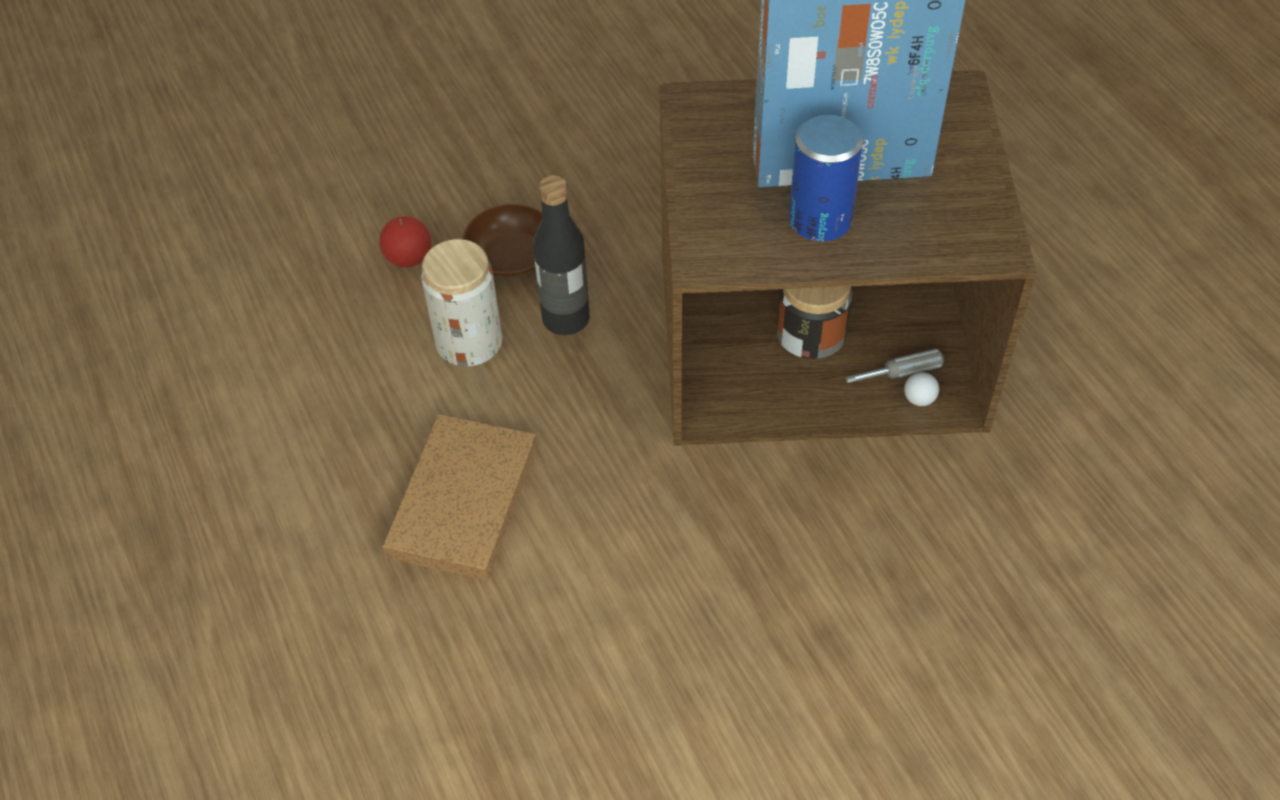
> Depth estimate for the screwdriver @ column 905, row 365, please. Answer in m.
about 1.74 m
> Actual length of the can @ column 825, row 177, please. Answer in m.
about 0.13 m
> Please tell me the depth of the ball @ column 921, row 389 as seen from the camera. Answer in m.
about 1.70 m
